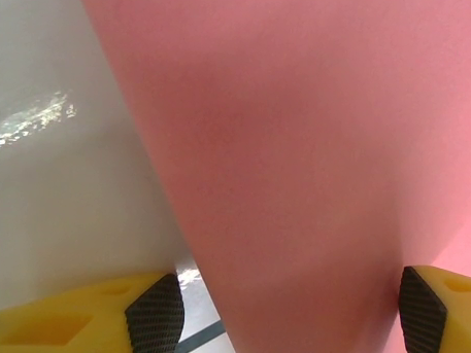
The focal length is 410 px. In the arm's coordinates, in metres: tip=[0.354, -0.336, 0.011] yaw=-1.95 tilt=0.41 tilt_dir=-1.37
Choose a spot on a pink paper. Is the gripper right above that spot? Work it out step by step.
Pink paper: pixel (294, 91)
Spot straight below the gripper: (287, 282)
Offset right in the picture ~ 0.002 m
Offset up in the picture ~ 0.045 m
Picture right, in the arm's axes = (cos(yaw), sin(yaw)) = (cos(-1.95), sin(-1.95)) = (-0.370, -0.929)
Picture up, in the arm's axes = (-sin(yaw), cos(yaw)) = (0.929, -0.370)
Move = offset right * picture right + offset up * picture up = 0.002 * (-0.370, -0.929) + 0.045 * (0.929, -0.370) = (0.041, -0.019) m
Target = tip + move = (0.354, -0.336) + (0.041, -0.019) = (0.395, -0.355) m
Distance to move = sqrt(0.041**2 + (-0.019)**2) = 0.045 m
Lined up (within 0.02 m)? 0.045 >= 0.02, so no
